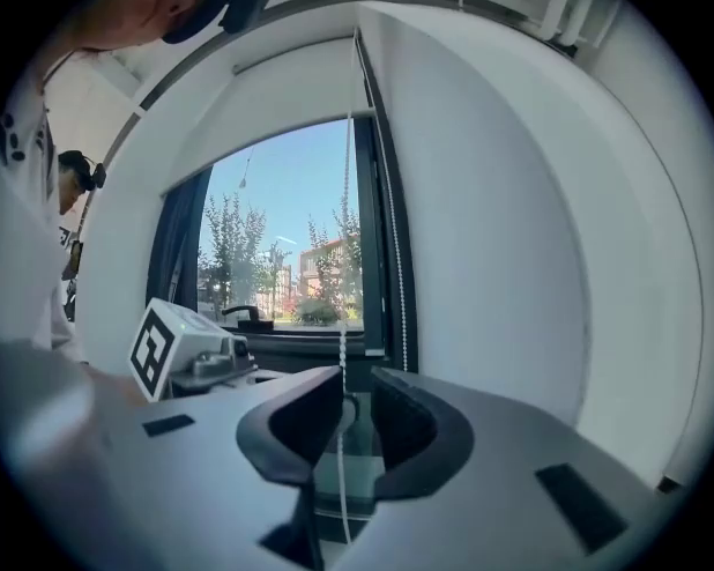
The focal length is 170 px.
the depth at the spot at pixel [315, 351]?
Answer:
Depth: 29.5 centimeters.
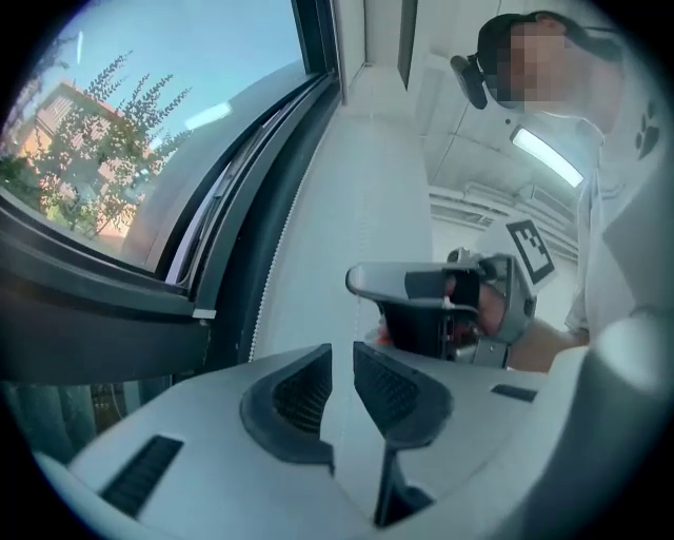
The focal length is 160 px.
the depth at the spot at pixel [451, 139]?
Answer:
Depth: 112.0 centimeters.
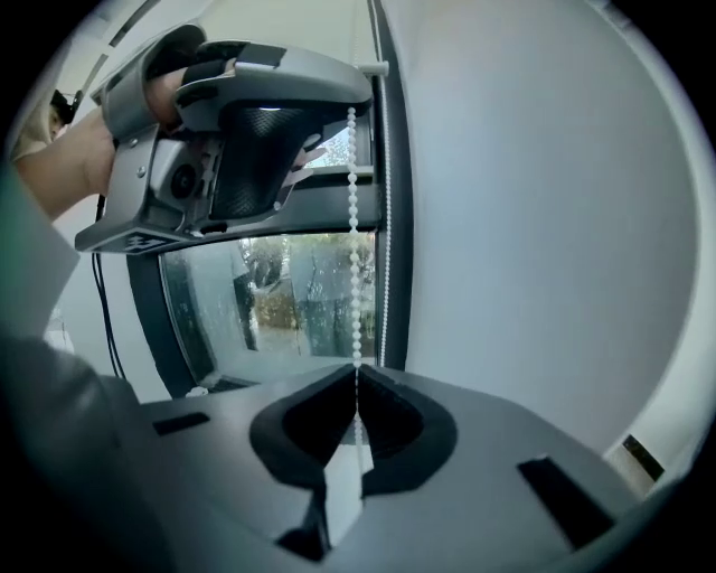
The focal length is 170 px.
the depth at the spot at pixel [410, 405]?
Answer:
Depth: 6.0 centimeters.
